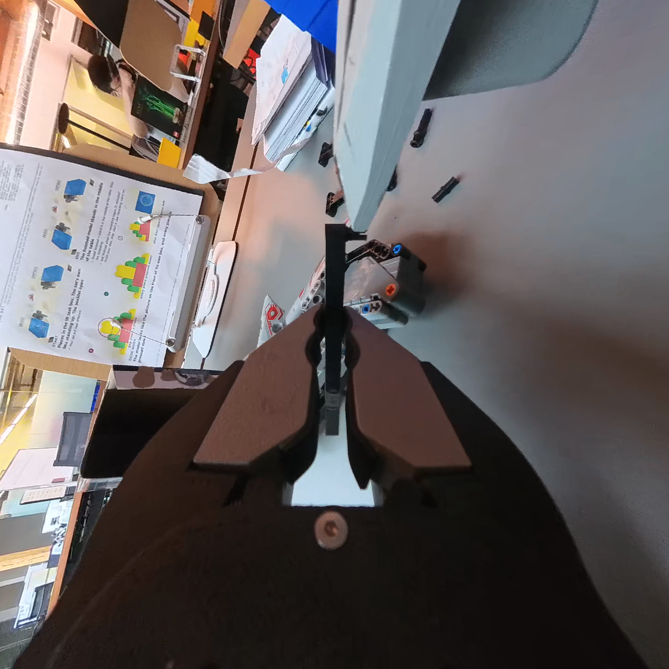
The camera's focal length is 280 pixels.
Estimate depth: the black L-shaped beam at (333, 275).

around 119mm

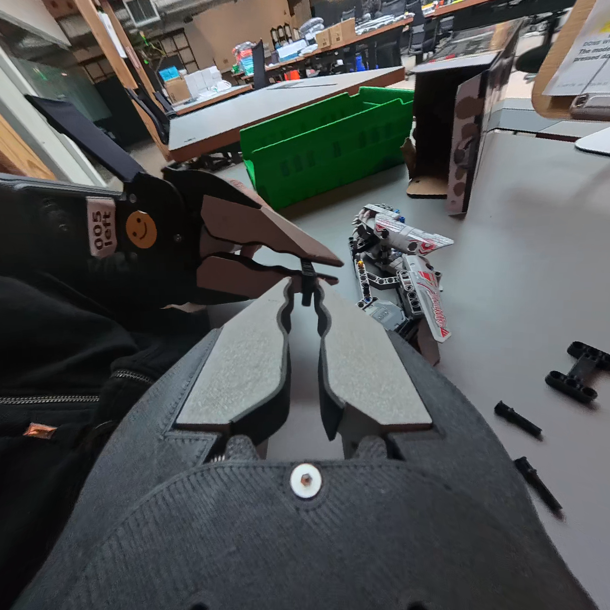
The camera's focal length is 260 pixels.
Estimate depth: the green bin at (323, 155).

around 420mm

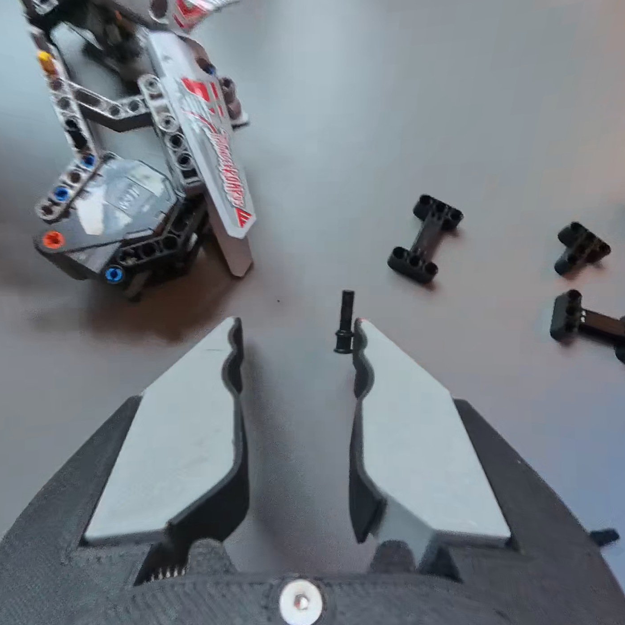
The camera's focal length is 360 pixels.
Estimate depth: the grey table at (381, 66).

around 222mm

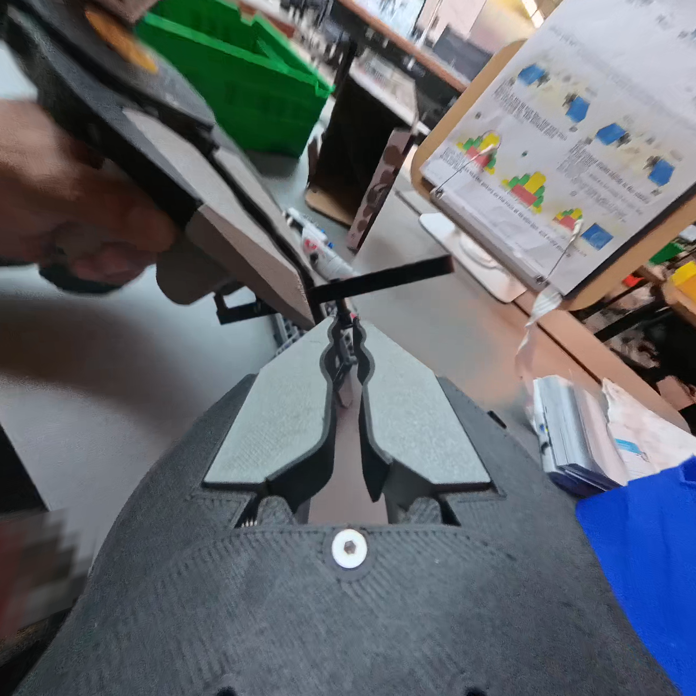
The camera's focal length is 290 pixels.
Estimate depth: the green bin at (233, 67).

around 315mm

